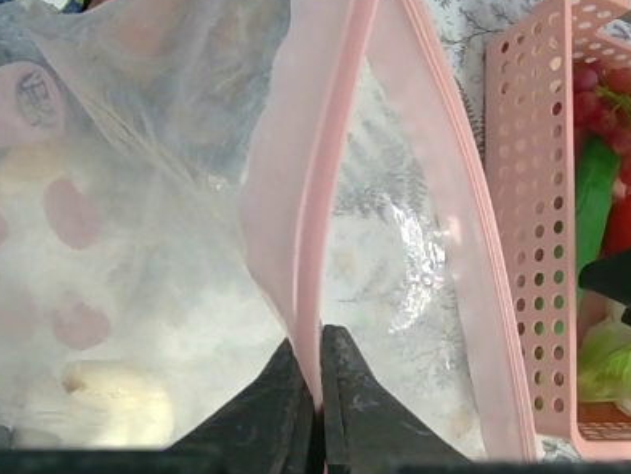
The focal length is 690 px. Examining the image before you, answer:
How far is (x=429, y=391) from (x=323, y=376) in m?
0.338

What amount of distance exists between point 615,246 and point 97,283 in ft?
1.223

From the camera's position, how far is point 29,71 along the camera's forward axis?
31.4 centimetres

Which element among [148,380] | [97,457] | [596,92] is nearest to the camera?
[97,457]

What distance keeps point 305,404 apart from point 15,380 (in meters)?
0.260

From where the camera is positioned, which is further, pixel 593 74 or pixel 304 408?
pixel 593 74

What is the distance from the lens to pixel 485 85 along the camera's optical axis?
1.584 ft

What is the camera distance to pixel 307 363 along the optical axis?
115mm

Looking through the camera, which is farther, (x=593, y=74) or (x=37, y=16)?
(x=593, y=74)

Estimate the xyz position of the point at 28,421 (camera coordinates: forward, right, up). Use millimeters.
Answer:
(315, -131, -84)

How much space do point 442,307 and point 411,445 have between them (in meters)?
0.369

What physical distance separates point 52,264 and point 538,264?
0.281 m

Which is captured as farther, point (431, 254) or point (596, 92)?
point (596, 92)

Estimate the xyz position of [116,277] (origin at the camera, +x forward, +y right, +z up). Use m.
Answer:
(0.348, -0.100, -0.020)

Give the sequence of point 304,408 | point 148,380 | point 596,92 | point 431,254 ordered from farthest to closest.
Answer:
point 596,92 > point 431,254 > point 148,380 > point 304,408

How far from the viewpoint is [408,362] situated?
1.408 feet

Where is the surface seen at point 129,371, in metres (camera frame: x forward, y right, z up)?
(0.343, -0.092, -0.067)

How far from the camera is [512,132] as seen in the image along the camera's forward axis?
451 millimetres

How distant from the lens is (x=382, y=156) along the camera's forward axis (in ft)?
1.437

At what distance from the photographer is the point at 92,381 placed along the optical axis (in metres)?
0.333

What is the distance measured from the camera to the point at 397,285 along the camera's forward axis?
0.432 meters

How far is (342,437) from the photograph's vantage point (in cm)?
8.6

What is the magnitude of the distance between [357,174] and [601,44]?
21.6 centimetres
